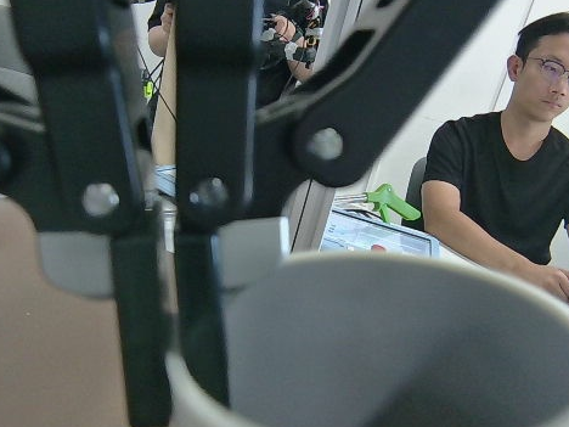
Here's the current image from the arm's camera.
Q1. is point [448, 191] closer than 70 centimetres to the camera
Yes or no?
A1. No

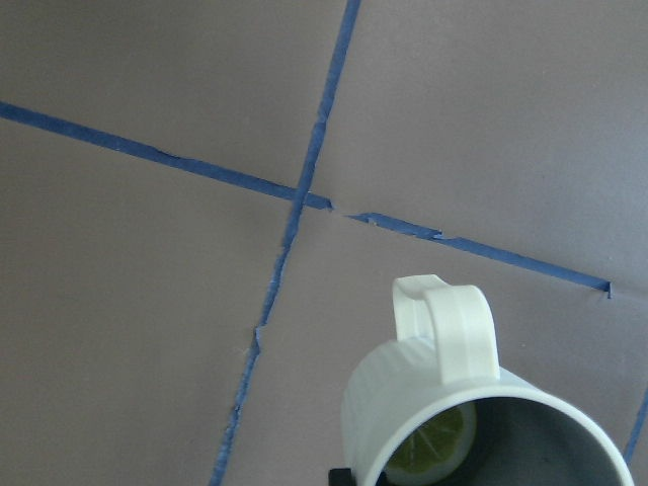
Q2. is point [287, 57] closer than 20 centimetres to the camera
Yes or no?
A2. No

